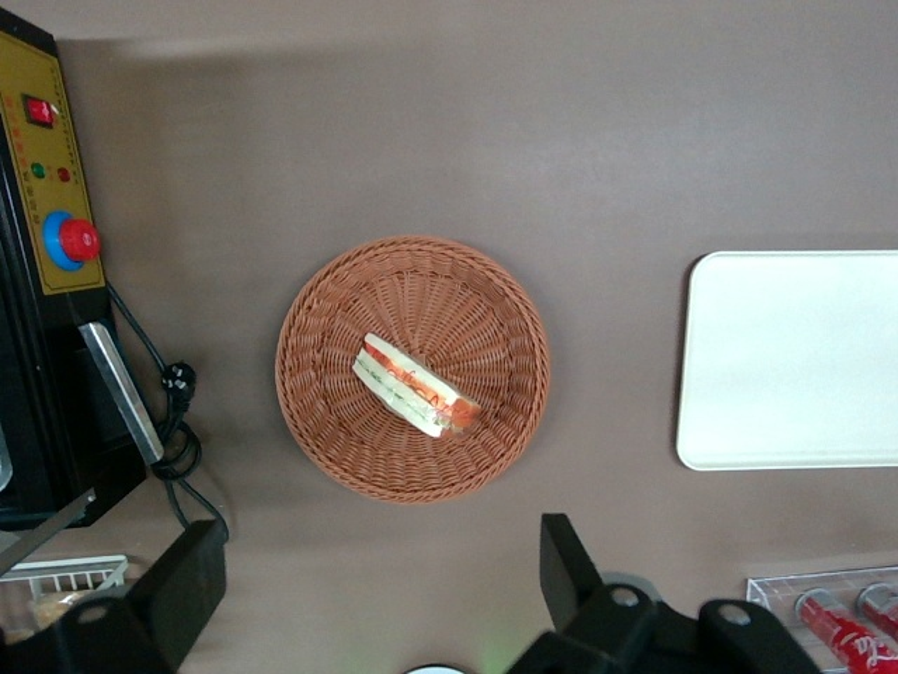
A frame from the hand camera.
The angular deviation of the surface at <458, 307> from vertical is 89°.
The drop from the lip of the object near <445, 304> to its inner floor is 0.04m.
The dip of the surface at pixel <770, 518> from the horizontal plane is 0°.
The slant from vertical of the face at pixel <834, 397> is 90°.
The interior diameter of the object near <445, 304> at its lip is 0.28m.
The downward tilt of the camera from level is 80°.
